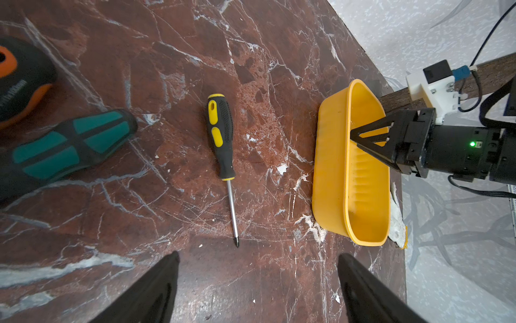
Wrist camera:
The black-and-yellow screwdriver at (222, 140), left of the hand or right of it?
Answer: left
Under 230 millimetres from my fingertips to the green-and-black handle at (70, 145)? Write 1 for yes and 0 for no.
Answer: 1
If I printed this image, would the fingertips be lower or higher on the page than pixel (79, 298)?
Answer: higher
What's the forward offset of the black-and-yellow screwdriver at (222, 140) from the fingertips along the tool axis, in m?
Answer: 0.111
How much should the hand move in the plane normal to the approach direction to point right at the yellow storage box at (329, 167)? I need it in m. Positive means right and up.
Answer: (0.110, -0.044)
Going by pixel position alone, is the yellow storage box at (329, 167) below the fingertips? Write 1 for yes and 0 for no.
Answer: 0
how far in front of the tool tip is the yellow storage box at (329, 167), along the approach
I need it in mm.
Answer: 177
